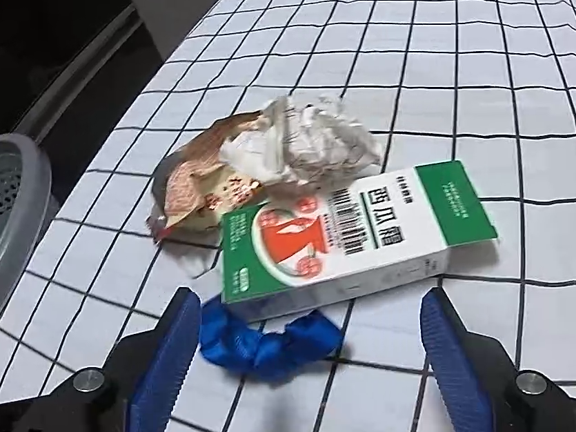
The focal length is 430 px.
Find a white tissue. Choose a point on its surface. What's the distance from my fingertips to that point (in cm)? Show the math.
Where the fingertips would meet: at (314, 315), depth: about 12.9 cm
White tissue: at (313, 144), depth: about 17.7 cm
Ahead = object depth - fingertip depth = 17.7 - 12.9 = 4.8 cm
Right of the fingertips: about 0.0 cm
Down from the fingertips: about -5.9 cm
Straight-line distance = sqrt(ahead^2 + right^2 + down^2) = sqrt(4.8^2 + 0.0^2 + (-5.9)^2) = 7.6 cm
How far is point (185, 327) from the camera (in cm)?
10.1
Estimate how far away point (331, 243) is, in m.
0.178
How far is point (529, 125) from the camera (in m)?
0.225
